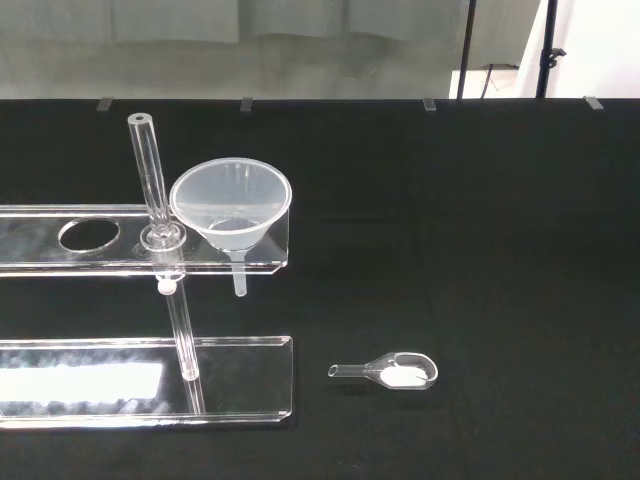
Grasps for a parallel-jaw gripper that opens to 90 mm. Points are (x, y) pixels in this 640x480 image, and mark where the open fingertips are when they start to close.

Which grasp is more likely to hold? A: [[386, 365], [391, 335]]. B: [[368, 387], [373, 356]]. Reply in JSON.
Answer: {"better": "B", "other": "finger_hits_object"}

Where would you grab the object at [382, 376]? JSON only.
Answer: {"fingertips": [[373, 355], [441, 398]]}

